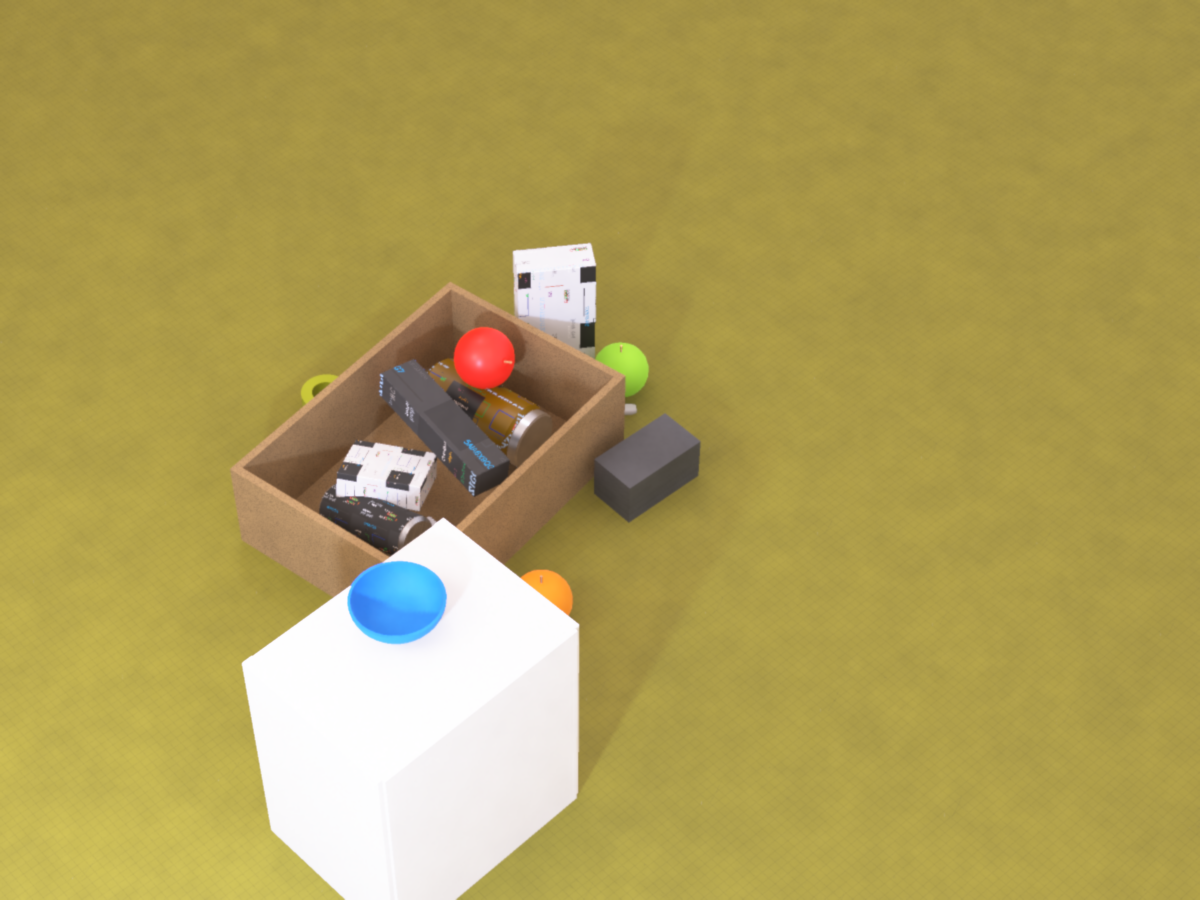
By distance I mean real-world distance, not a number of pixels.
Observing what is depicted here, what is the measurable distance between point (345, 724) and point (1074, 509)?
0.98m

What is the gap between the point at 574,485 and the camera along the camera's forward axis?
2.56 m

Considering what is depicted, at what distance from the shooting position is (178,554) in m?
2.51

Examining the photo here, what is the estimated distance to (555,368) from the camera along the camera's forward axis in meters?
2.60

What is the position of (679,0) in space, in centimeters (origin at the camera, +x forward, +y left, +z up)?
(323.8, -11.6, 65.6)

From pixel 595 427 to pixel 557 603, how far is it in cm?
24.0

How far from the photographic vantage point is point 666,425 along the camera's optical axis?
2574 millimetres

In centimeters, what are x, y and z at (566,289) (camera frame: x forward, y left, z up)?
(259.9, 3.9, 18.8)

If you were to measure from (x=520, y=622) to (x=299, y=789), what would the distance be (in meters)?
0.27

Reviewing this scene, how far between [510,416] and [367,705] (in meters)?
0.60

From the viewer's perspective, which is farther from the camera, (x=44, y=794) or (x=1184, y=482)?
(x=1184, y=482)

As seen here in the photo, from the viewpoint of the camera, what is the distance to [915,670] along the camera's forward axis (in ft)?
7.90

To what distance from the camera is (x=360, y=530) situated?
2.44 meters

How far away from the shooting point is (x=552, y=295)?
260.3 cm

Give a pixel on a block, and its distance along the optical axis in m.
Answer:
[646,467], 2.528 m

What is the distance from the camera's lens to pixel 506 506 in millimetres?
2441

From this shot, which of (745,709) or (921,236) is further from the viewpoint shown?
(921,236)

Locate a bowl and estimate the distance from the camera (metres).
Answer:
(397,602), 2.104 metres
